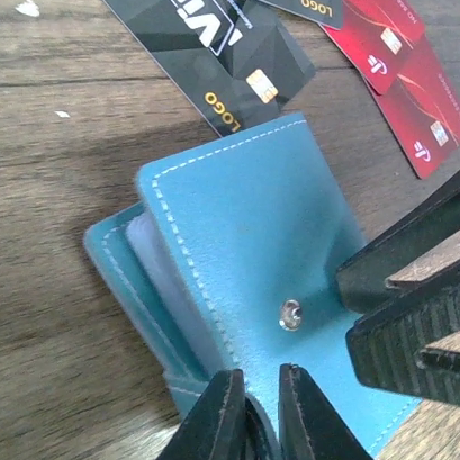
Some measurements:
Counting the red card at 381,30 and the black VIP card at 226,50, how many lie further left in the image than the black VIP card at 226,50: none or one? none
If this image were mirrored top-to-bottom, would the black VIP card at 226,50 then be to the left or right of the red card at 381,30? left
